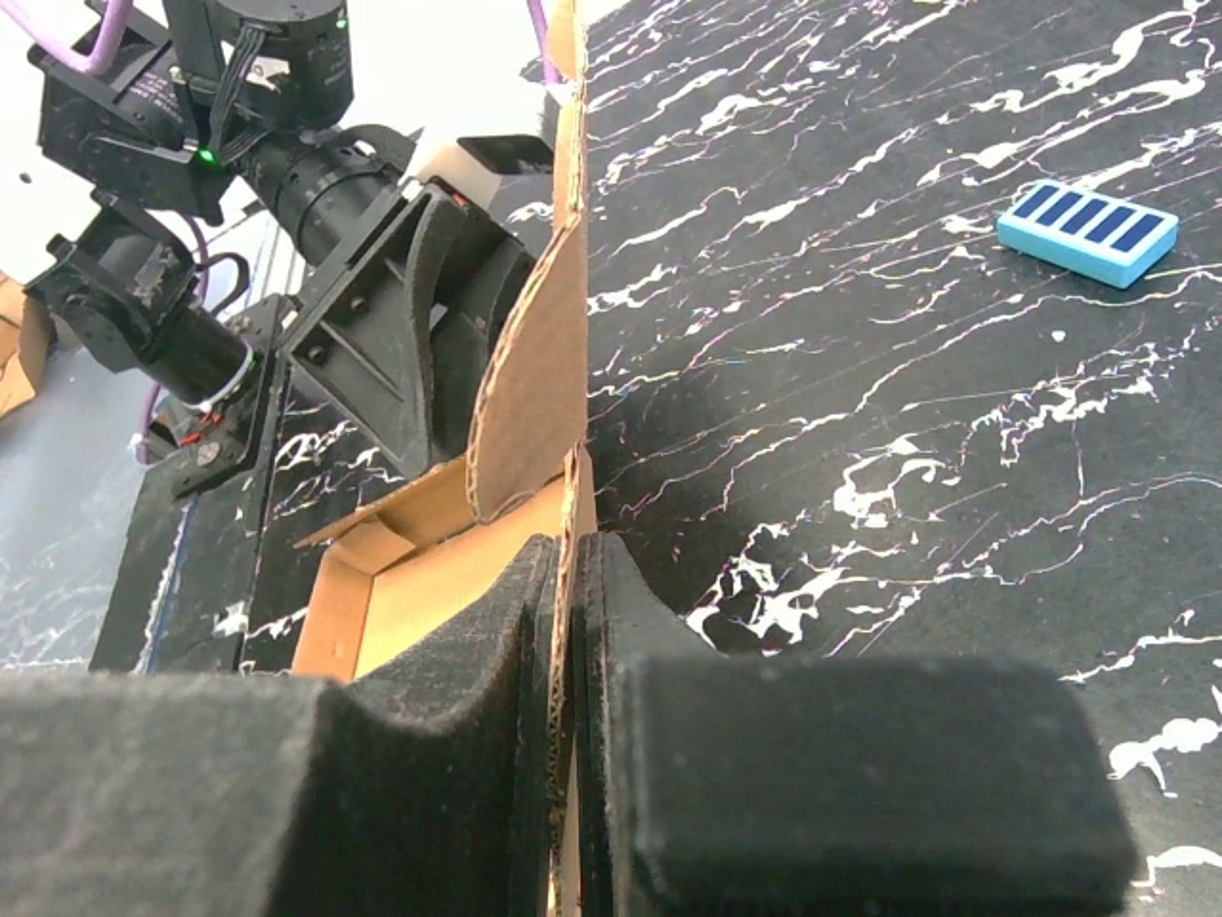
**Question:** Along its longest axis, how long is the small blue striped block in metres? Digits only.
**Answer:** 0.059

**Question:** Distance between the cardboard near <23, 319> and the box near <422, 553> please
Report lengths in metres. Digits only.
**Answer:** 0.695

